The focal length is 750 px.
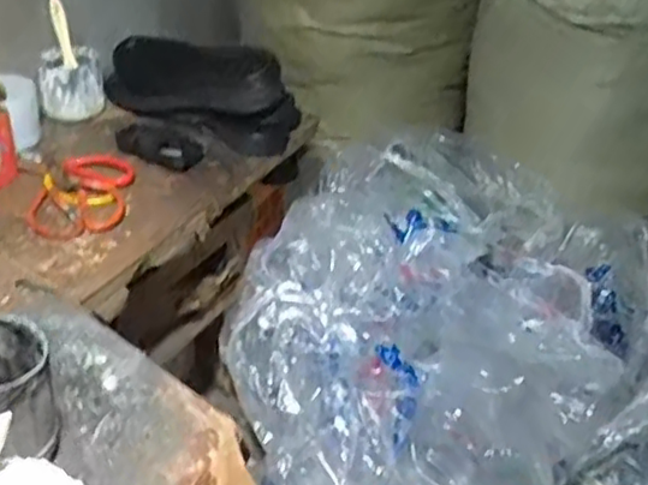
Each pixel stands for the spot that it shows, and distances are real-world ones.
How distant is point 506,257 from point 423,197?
0.734 feet

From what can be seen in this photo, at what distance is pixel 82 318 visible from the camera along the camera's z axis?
0.647 m

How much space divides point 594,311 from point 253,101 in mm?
657

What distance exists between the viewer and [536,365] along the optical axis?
1.110 meters

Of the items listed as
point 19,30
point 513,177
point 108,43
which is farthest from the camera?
point 513,177

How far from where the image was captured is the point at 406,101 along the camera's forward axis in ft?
4.842

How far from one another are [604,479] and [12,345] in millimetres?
1038

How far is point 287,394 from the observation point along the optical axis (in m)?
1.116

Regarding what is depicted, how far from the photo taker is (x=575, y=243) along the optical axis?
1329 mm

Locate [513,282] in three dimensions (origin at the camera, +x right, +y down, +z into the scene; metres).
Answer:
(0.323, 0.069, 1.298)

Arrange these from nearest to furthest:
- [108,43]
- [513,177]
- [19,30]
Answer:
[19,30]
[108,43]
[513,177]

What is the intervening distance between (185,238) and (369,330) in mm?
358

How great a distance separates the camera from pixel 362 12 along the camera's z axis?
1.319 meters

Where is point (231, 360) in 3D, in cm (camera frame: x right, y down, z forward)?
(-14.1, 18.0, 112.7)

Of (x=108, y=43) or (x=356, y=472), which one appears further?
(x=108, y=43)

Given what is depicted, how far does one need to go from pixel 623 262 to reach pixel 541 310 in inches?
7.63

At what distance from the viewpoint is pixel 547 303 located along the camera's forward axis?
1.245m

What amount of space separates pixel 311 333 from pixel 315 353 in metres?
0.030

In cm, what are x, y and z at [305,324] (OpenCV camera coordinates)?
(-2.7, 12.1, 110.0)

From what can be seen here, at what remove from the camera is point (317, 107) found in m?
1.452

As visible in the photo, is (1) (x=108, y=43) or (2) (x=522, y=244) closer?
(1) (x=108, y=43)

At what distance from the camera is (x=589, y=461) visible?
3.964 feet
